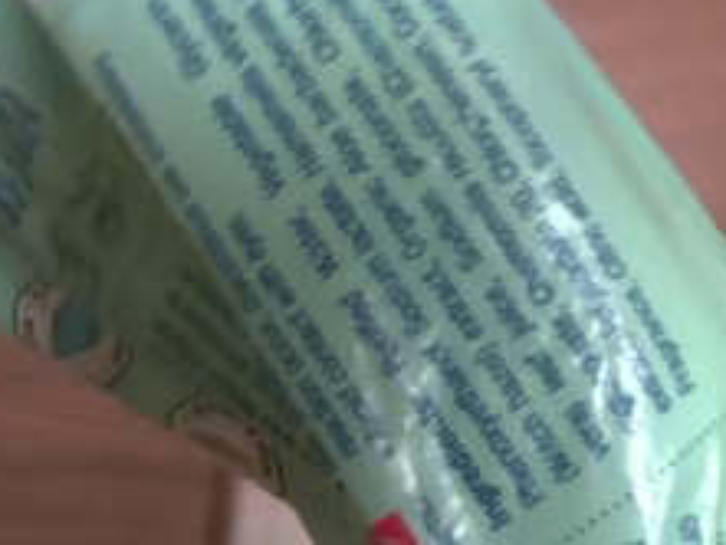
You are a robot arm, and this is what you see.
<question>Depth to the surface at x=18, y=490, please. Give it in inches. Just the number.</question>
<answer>16</answer>
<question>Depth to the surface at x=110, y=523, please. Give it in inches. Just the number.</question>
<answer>17</answer>
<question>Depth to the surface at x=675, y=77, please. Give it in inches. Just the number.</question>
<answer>18</answer>
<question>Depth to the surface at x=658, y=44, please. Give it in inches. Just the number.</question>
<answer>18</answer>
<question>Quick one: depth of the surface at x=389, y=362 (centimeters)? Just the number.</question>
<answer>6</answer>
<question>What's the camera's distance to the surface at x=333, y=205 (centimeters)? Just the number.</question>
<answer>6</answer>
